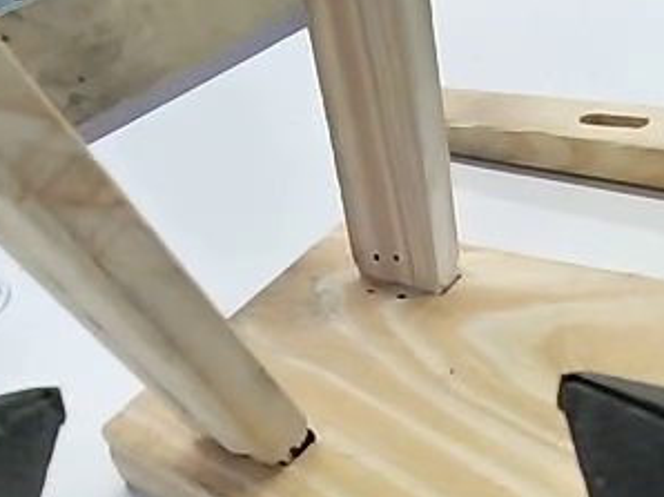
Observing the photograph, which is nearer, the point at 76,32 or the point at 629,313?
the point at 76,32

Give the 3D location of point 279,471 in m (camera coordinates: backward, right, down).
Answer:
(-0.186, -0.015, 0.064)

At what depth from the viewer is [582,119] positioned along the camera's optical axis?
0.358 meters

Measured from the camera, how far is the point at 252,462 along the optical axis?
0.623 ft

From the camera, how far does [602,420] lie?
0.087 metres

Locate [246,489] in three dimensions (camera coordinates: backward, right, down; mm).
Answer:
(-182, -24, 68)

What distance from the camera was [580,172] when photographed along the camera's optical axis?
34.8 centimetres

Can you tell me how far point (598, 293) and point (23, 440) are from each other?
201mm

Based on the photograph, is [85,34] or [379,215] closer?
[85,34]

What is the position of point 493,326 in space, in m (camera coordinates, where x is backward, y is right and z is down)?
(-0.228, 0.053, 0.026)

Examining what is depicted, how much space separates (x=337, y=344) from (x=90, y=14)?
12.8 cm

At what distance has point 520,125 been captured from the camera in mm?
362

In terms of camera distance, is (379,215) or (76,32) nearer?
(76,32)

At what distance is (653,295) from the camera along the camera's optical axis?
0.753 ft

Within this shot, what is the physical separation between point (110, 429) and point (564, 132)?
0.253 m

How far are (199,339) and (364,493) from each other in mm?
63

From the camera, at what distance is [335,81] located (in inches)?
8.93

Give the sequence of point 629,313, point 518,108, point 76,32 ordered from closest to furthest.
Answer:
point 76,32 < point 629,313 < point 518,108

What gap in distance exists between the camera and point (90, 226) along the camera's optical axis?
13.4 centimetres

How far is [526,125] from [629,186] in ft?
0.188

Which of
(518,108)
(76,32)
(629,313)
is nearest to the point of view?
(76,32)

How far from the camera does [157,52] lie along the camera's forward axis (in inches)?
6.46

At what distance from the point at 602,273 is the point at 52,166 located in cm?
18.6
